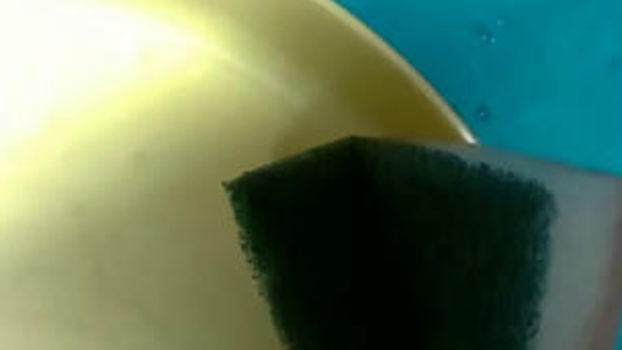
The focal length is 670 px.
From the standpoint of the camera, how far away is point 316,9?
10.2 centimetres

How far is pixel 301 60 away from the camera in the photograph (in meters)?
0.11

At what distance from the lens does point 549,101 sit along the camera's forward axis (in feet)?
0.37

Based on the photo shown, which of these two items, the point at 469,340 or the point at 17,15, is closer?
the point at 469,340

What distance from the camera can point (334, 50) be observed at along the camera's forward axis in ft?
0.34

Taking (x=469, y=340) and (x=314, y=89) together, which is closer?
(x=469, y=340)

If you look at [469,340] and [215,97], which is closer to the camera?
[469,340]

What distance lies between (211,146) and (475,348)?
55 mm

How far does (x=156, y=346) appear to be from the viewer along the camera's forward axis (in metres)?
0.11

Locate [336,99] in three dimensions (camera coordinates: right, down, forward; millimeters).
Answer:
(4, -12, 107)

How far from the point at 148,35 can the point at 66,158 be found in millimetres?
23

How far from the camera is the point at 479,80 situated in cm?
11.4

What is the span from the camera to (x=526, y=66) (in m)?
0.11

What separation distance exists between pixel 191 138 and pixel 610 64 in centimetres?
7.3

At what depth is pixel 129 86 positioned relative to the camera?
4.33 inches

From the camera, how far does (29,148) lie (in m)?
0.11

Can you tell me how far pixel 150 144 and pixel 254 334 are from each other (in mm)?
35

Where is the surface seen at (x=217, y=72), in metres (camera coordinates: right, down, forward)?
(-0.014, -0.016, 0.110)

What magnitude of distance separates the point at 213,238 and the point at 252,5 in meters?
0.04

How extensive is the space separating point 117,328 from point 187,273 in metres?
0.01

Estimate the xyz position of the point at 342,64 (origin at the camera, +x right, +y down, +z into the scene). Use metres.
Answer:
(0.005, -0.017, 0.105)
